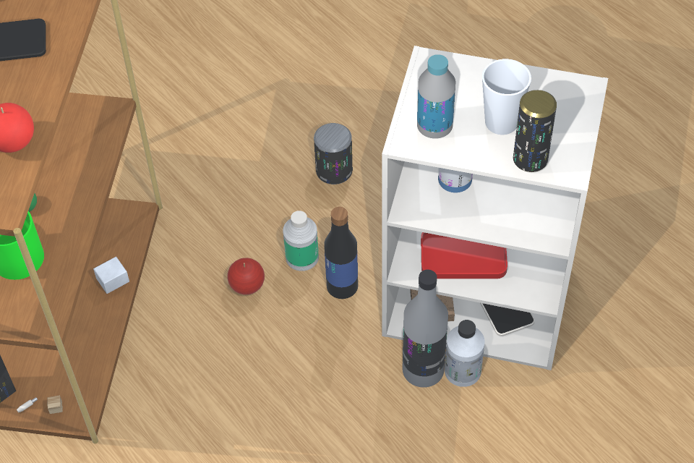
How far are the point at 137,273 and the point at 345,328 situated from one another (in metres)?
0.412

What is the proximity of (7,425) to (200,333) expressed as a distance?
382 mm

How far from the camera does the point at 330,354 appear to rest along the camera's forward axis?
8.198 ft

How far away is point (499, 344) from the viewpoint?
98.18 inches

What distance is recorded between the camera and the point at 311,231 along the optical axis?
2537 millimetres

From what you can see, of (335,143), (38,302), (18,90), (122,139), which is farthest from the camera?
(335,143)

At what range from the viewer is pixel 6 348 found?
2.504m

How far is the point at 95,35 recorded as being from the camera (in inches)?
117.27

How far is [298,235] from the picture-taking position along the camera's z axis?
8.297 feet

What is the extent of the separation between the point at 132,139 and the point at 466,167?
970 millimetres

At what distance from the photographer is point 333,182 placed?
2.717 meters

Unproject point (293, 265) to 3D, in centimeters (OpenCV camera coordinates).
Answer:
(-10.3, 6.5, 260.1)

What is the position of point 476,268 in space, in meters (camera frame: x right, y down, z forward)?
(0.225, 0.064, 2.378)

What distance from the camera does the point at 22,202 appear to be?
191.6cm

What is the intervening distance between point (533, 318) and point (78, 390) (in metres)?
0.836

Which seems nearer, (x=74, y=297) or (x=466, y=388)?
(x=74, y=297)

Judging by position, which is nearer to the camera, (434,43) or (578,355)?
(578,355)
